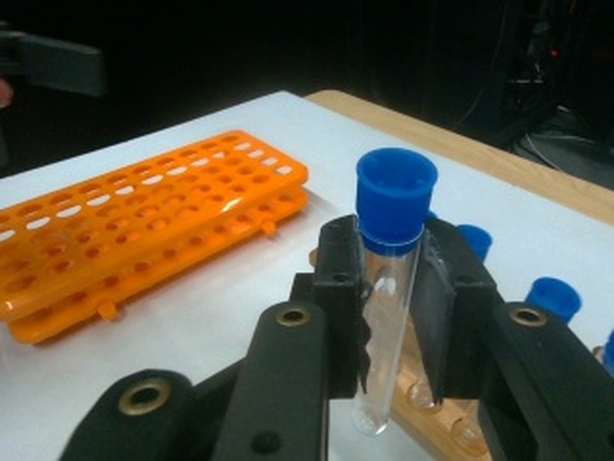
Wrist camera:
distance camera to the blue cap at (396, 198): 0.07 metres.
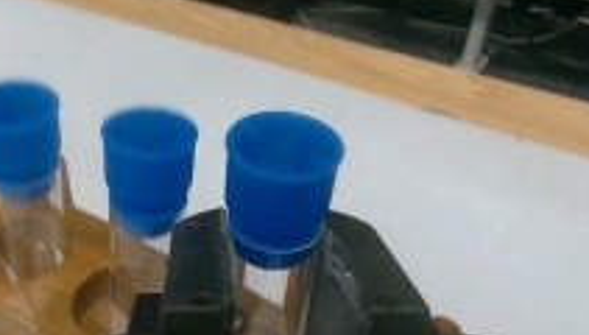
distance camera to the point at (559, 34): 1.98 metres.
